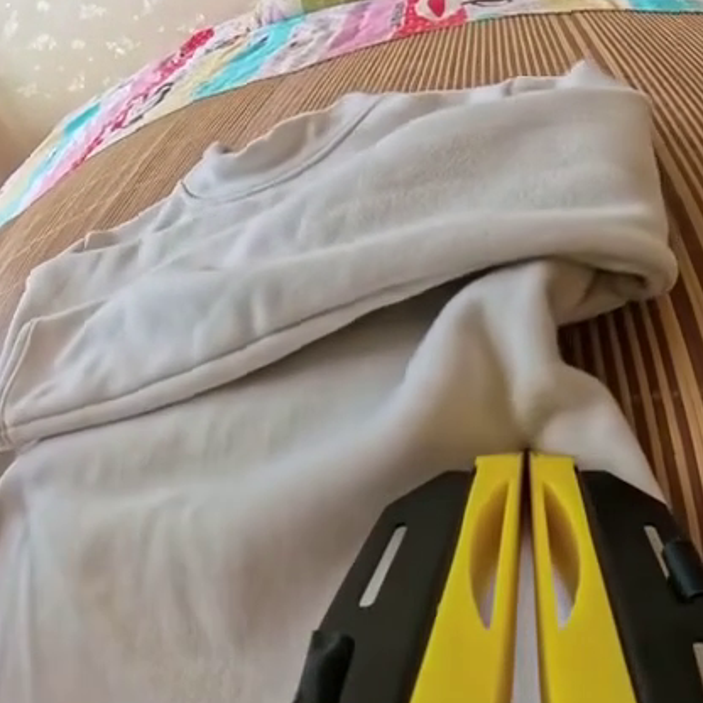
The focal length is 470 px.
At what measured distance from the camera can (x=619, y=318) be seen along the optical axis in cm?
19.8

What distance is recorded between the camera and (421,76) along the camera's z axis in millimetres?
490

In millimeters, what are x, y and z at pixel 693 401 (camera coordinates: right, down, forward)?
(138, 15, 159)

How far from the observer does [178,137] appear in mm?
673

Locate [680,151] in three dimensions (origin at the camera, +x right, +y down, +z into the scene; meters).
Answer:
(0.212, -0.156, 0.271)

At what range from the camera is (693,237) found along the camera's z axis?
8.53 inches

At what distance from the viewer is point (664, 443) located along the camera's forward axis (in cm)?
15.2

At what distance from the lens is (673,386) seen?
0.547ft

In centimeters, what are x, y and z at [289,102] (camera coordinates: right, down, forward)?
(-9.4, -31.0, 58.3)

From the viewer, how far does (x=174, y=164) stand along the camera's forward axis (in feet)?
1.932

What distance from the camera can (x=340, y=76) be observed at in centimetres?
58.4

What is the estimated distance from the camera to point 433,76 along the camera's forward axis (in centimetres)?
47.9
